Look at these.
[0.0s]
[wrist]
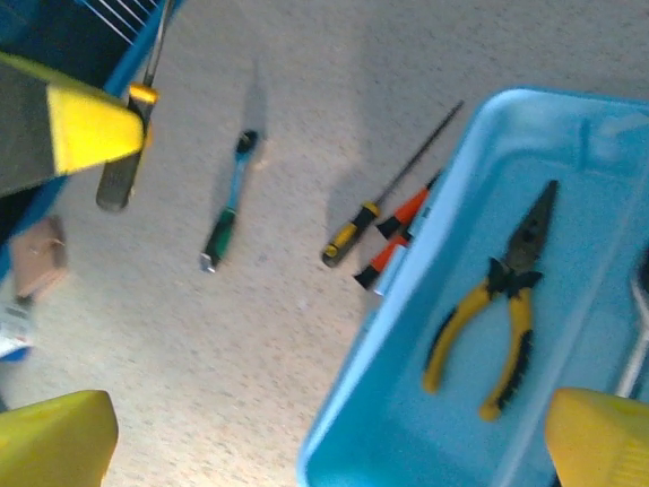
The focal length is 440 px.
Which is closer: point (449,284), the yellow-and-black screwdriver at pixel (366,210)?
Point (449,284) is closer.

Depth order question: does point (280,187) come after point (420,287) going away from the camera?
Yes

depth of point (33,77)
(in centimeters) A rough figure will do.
Somewhere near 16cm.

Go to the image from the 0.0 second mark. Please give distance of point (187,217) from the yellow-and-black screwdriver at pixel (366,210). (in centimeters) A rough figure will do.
I get 21cm.

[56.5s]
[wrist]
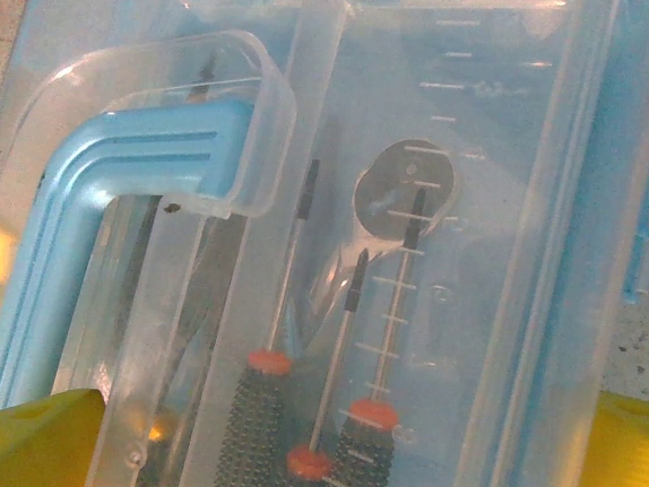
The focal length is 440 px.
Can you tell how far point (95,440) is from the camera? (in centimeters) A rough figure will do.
Point (95,440) sits about 9cm away.

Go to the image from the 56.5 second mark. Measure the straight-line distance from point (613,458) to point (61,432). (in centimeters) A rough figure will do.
Just about 10cm.

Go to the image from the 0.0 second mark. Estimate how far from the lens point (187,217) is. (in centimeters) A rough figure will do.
The camera is 47cm from point (187,217).

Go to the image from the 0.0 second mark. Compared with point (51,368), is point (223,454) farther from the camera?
No

